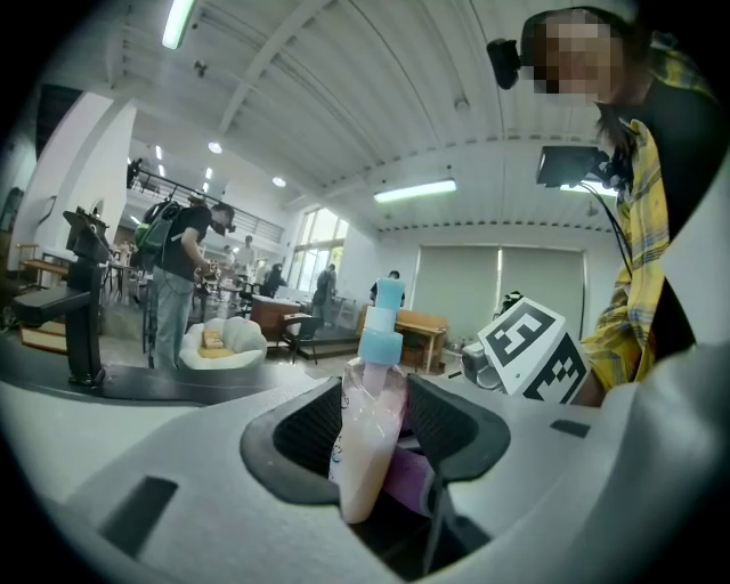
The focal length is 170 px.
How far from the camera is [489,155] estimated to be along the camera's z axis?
149.3cm

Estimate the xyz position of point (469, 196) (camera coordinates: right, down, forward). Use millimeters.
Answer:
(1566, -1547, 2368)

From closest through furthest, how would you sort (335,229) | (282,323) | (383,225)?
(282,323)
(383,225)
(335,229)

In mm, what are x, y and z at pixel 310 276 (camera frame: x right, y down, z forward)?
(-1920, -493, 5214)

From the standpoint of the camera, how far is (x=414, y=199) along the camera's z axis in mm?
2802

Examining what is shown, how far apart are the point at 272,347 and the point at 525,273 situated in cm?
449.4

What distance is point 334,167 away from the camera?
2.308m

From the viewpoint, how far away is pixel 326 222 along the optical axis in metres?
5.293

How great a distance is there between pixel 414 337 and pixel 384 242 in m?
2.559

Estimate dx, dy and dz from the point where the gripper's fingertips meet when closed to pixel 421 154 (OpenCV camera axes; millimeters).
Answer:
(613, -1801, 1692)

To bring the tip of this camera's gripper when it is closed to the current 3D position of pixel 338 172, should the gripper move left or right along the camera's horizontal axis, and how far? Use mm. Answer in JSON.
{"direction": "left", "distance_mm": 557}

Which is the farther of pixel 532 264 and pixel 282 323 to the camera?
pixel 532 264

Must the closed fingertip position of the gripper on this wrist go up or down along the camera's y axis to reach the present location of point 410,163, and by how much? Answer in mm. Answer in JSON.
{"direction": "up", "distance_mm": 1783}

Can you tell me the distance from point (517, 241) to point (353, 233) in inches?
164.46

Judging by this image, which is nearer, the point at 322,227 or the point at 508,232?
the point at 508,232

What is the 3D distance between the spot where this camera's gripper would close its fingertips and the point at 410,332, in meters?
3.042

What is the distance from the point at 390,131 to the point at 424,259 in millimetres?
2724

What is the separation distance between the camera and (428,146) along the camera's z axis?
1.673 metres

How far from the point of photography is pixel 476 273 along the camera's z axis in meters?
3.200

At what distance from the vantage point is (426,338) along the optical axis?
2847mm

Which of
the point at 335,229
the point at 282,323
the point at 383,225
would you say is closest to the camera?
the point at 282,323

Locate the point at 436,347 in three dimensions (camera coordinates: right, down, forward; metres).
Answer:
(1.132, 0.975, 2.878)

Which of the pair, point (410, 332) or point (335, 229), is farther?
point (335, 229)

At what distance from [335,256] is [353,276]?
854mm

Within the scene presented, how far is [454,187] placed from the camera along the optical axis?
1.860 metres

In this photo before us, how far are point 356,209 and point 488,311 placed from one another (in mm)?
3450

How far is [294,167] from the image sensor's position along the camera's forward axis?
7.597ft
